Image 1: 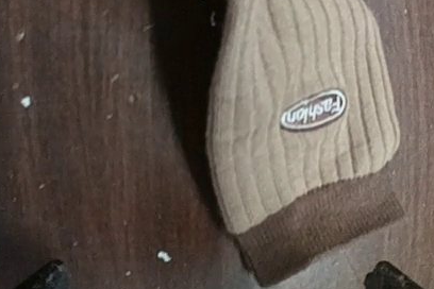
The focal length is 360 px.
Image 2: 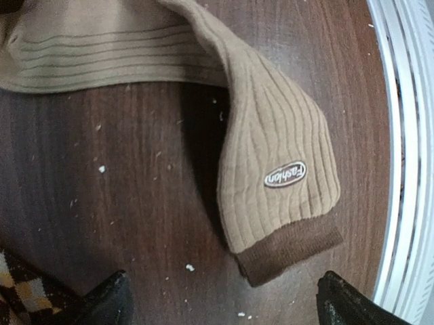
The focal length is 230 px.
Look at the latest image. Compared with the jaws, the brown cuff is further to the right in the image.
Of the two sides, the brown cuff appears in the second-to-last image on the right.
